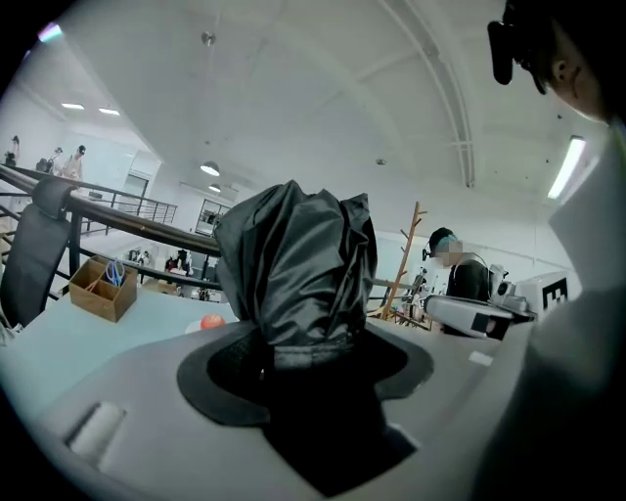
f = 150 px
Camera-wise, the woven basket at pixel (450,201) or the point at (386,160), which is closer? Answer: The camera can't see the woven basket from here.
